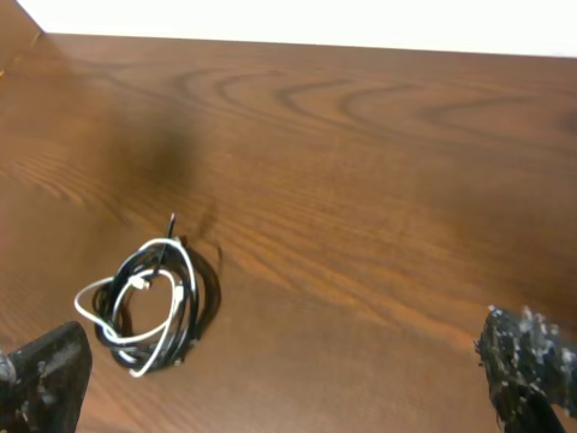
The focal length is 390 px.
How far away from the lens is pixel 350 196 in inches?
16.85

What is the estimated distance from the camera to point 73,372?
87 millimetres

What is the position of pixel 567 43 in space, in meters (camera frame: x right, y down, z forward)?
(0.301, -0.186, 0.427)

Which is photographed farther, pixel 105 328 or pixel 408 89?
pixel 408 89

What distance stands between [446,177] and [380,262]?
0.115m

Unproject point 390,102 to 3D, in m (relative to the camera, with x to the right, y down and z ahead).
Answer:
(0.123, -0.138, 0.478)

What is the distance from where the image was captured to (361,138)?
0.463 metres

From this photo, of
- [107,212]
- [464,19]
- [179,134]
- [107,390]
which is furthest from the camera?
[179,134]

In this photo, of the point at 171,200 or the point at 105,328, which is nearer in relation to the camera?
the point at 105,328

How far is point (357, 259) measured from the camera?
39.1 centimetres

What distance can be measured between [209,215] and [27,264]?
0.278 metres

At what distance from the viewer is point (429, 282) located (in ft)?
1.181

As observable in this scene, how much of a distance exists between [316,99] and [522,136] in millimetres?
242

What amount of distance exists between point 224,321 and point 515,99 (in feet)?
1.287

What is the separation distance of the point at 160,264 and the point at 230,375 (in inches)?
5.96

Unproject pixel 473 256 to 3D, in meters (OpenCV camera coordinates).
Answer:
(0.168, 0.037, 0.360)

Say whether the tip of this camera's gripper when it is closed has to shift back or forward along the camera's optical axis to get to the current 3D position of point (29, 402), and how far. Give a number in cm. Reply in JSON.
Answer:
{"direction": "back", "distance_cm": 2.1}

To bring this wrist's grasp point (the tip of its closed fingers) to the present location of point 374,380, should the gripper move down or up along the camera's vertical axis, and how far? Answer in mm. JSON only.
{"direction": "down", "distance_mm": 104}

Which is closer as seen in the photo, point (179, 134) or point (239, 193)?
point (239, 193)

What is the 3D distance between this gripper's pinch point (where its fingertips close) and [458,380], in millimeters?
279

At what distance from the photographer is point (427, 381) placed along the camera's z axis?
32.1 cm

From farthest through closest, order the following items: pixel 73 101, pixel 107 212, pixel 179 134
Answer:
pixel 73 101
pixel 179 134
pixel 107 212

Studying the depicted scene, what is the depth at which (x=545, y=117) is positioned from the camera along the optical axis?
409 mm

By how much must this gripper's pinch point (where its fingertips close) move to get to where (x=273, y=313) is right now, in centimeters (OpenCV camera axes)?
(-1.1, 6.1, 29.2)

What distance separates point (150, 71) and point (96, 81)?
123 mm

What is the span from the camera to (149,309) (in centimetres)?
42.9

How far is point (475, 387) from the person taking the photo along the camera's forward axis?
1.017ft
